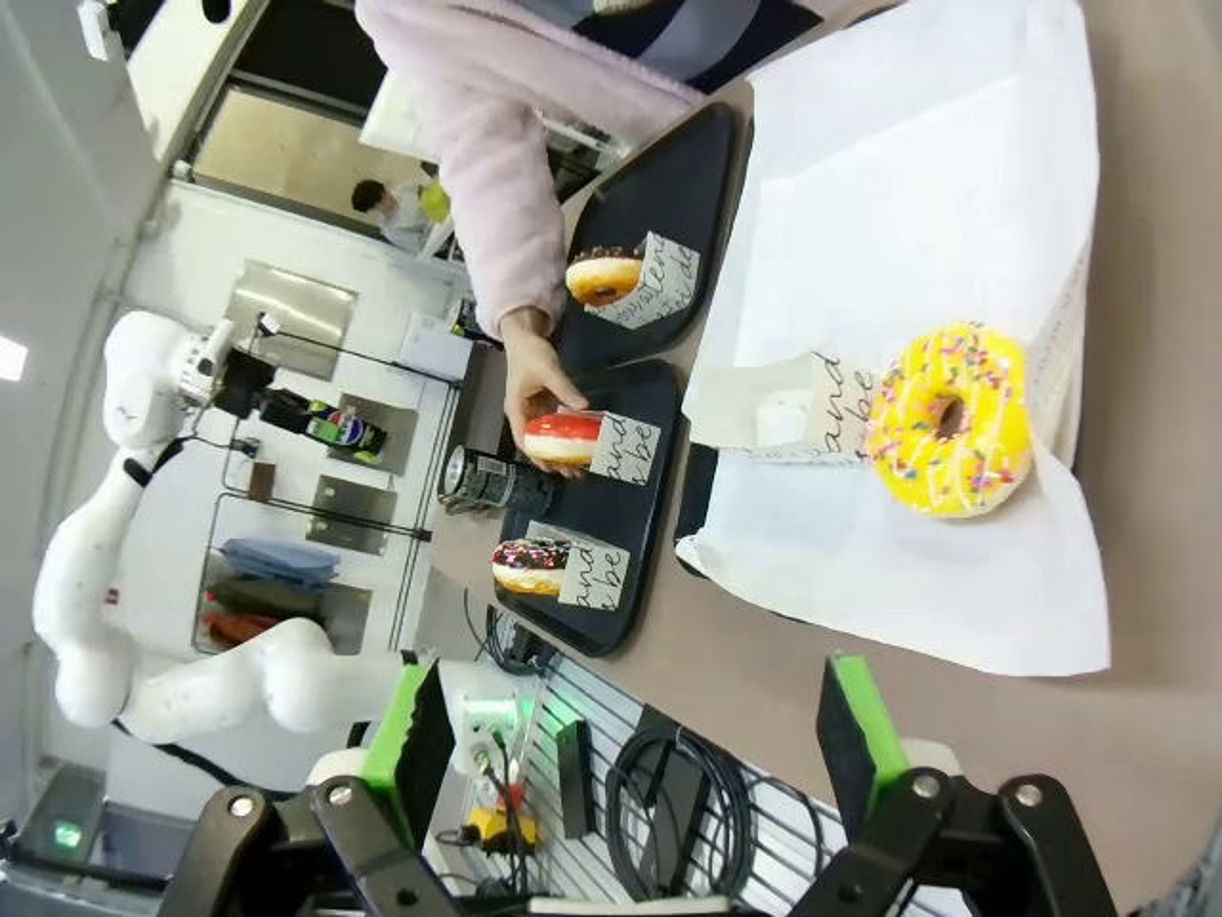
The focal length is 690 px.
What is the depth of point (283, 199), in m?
3.643
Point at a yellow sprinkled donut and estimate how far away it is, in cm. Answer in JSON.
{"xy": [948, 434], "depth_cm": 29.1}
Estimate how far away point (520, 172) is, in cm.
67.3
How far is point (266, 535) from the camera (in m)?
3.593
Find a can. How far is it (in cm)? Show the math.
Location: (478, 476)
Opposite edges: (446, 470), (551, 501)
Size in pixels = sqrt((551 - 446)^2 + (501 - 470)^2) = 109 px
Real size: about 12.0 cm
Depth = focal length * real size / size in pixels = 690 * 12.0 / 109 = 76.0 cm
